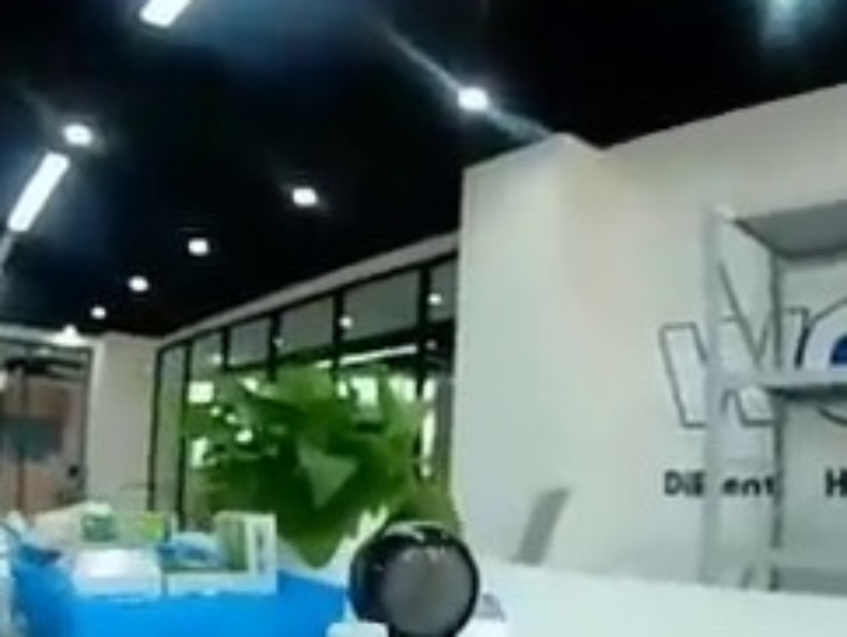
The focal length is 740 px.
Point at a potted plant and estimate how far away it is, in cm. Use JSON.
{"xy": [309, 453], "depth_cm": 83.1}
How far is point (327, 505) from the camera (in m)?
0.830
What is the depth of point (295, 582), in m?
0.631
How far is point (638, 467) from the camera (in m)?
3.115
